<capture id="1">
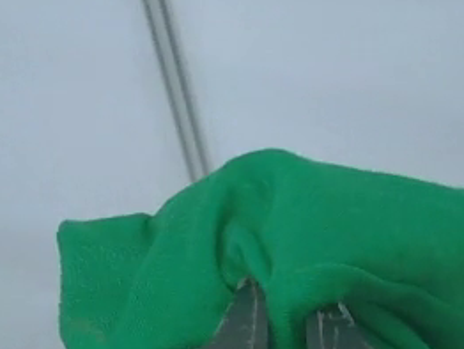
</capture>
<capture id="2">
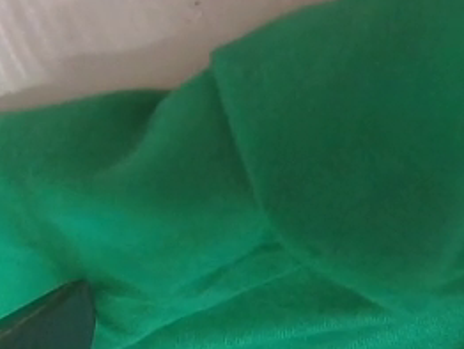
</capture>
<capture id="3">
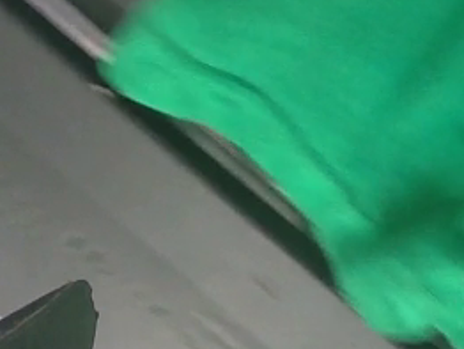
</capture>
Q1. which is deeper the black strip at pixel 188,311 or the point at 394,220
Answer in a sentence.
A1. That's the black strip at pixel 188,311.

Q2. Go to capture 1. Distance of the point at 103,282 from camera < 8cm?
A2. No

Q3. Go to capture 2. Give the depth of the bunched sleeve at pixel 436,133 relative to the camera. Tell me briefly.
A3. Close to 12.5cm.

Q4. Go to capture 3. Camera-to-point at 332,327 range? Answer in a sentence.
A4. That's 21.6cm.

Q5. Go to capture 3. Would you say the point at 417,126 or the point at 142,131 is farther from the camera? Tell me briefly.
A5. Farther: the point at 142,131

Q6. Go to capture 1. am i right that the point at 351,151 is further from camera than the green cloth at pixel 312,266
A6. Yes

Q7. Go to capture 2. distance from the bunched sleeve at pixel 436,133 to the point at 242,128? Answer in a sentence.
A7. I'd say 3.6cm.

